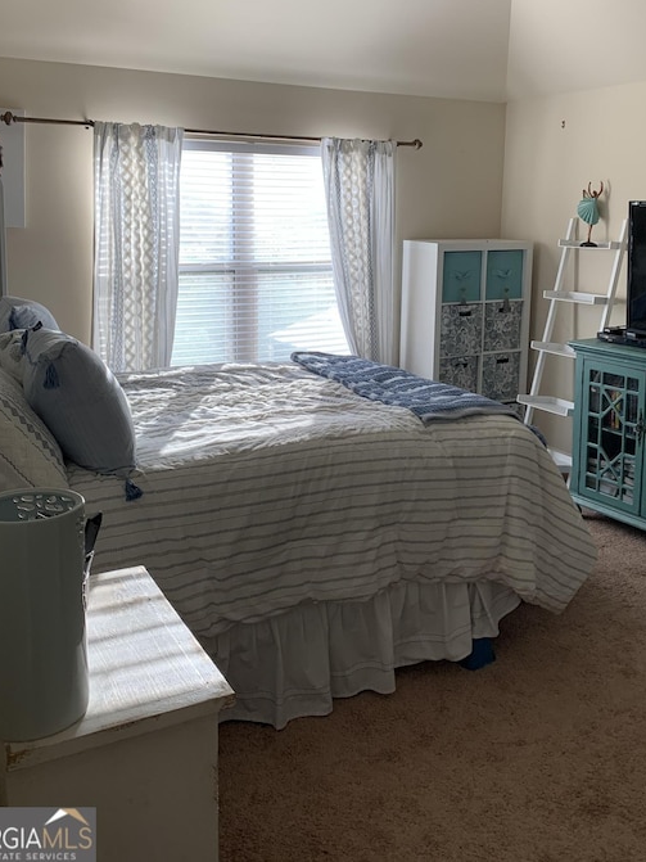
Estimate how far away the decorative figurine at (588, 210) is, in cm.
482.0
